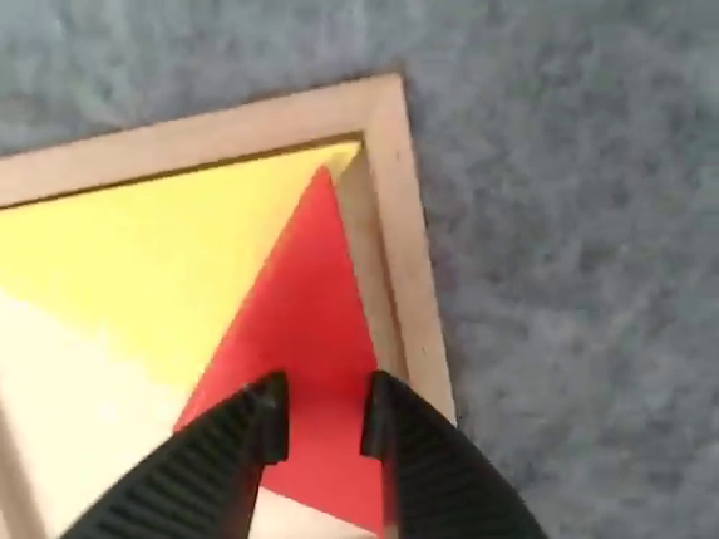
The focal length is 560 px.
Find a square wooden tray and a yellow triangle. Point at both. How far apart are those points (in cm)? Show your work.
Square wooden tray: at (378, 189), depth ≈ 11.9 cm
Yellow triangle: at (147, 264), depth ≈ 12.3 cm
Gap across the image ≈ 5.2 cm
Depth gap = 12.3 − 11.9 = 0.4 cm
Distance = √(gap across the image² + depth gap²) = √(5.2² + 0.4²) = 5.2 cm
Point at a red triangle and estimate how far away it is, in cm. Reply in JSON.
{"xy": [300, 321], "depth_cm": 12.5}
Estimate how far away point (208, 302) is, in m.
0.125
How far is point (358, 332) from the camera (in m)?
0.127
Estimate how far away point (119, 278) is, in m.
0.124
